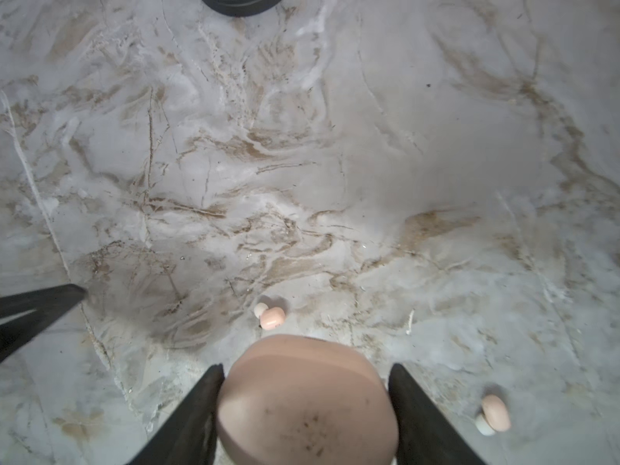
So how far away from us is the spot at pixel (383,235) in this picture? Relative to the camera, the spot at pixel (383,235) sits at a depth of 217 mm.
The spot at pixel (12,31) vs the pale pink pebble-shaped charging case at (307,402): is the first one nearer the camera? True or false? false
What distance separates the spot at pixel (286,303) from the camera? The camera sees the spot at pixel (286,303) at a depth of 226 mm.
